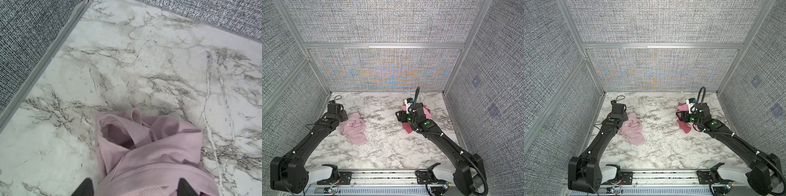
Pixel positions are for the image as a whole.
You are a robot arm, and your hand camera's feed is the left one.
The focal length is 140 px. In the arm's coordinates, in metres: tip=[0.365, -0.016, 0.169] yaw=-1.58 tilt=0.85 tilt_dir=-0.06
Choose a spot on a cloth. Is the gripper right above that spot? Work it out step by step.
Cloth: at (146, 158)
Where the gripper would land: (127, 178)
Offset right in the picture ≈ 0.025 m
Offset up in the picture ≈ 0.021 m
Picture right, in the arm's axes = (cos(yaw), sin(yaw)) = (cos(-1.58), sin(-1.58)) = (-0.009, -1.000)
Picture up, in the arm's axes = (-sin(yaw), cos(yaw)) = (1.000, -0.009)
Move = offset right · picture right + offset up · picture up = 0.025 · (-0.009, -1.000) + 0.021 · (1.000, -0.009) = (0.021, -0.025) m
New position = tip + move = (0.365, -0.016) + (0.021, -0.025) = (0.386, -0.041) m
Length of the move = √(0.021² + (-0.025)²) = 0.033 m
Lined up (within 0.02 m)? 0.033 ≥ 0.02, so no
